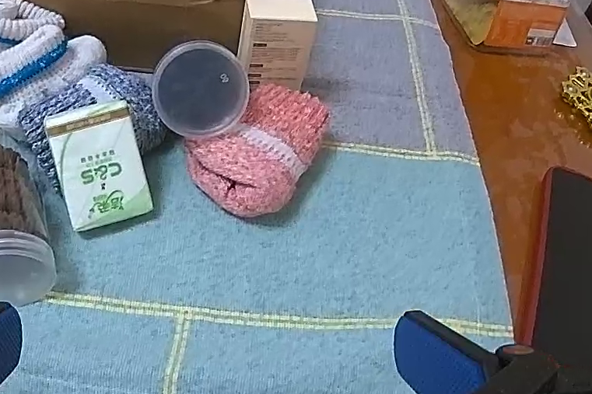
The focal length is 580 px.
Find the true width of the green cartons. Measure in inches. A gripper closing on the green cartons needs an opening of about 1.8 inches.
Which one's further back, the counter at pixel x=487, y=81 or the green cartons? Between the green cartons and the counter, the one that lies farther from the camera is the counter.
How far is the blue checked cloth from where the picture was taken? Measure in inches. The range from the camera to the blue checked cloth is 12.3 inches.
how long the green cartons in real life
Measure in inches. Measured end to end, the green cartons are approximately 2.6 inches.
